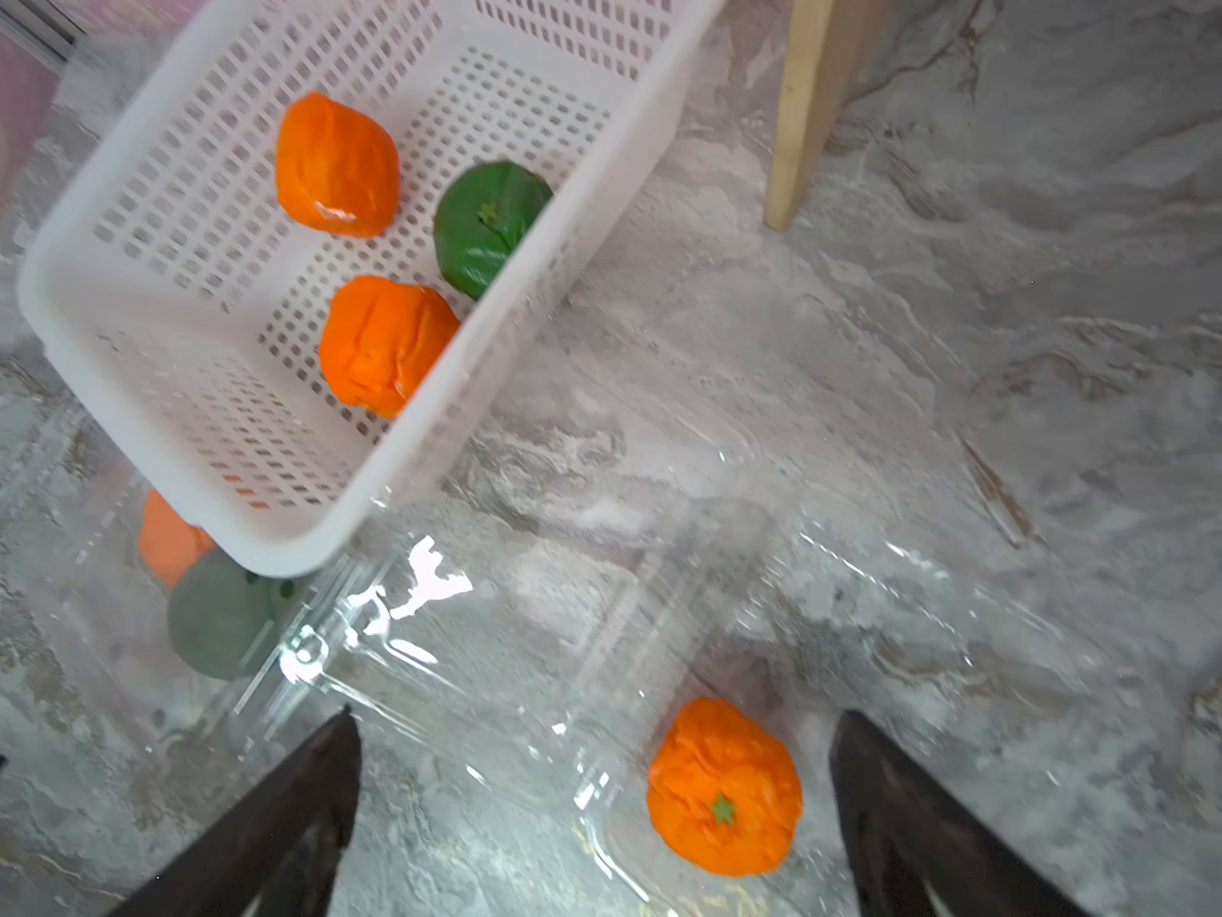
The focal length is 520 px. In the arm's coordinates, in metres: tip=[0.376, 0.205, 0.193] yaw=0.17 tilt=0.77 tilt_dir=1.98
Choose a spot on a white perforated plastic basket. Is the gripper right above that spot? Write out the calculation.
White perforated plastic basket: pixel (177, 288)
Spot straight below the gripper: (665, 658)
Offset right in the image ≈ -0.297 m
Offset up in the image ≈ 0.201 m
Image right, in the arm's axes = (cos(yaw), sin(yaw)) = (cos(0.17), sin(0.17)) = (0.986, 0.169)
Image up, in the arm's axes = (-sin(yaw), cos(yaw)) = (-0.169, 0.986)
Move = offset right × image right + offset up × image up = -0.297 × (0.986, 0.169) + 0.201 × (-0.169, 0.986) = (-0.327, 0.148) m
Goal = tip + move = (0.376, 0.205) + (-0.327, 0.148) = (0.049, 0.353) m
Length of the move = √((-0.327)² + 0.148²) = 0.359 m
Lined up (within 0.02 m)? 0.359 ≥ 0.02, so no
